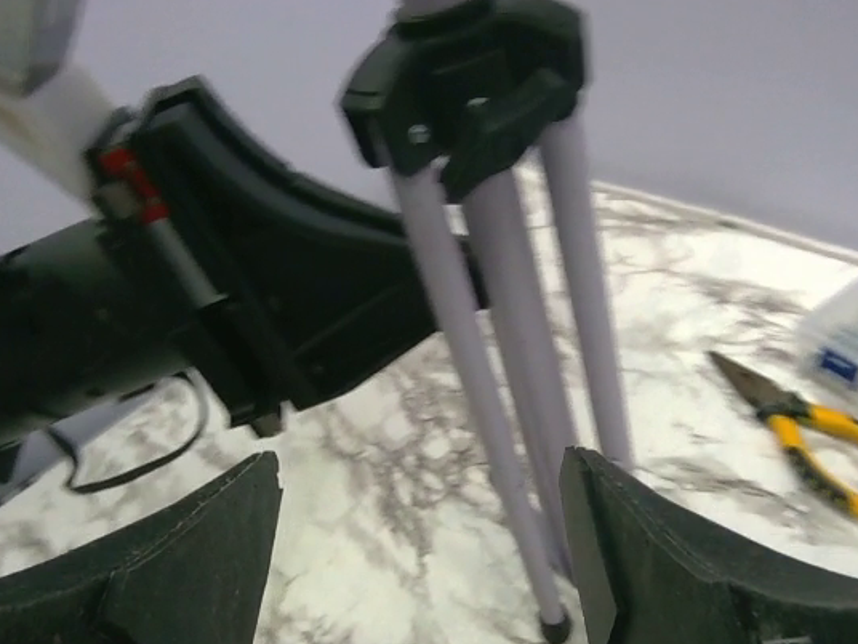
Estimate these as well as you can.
> What's the horizontal offset of the lilac tripod leg at (562, 143) from the tool tip in this view, in centimetres? Just the number. Use signs: + is right.
3.6
> Depth reading at the lilac tripod leg at (562, 143), in centimetres? Just the number.
16.2
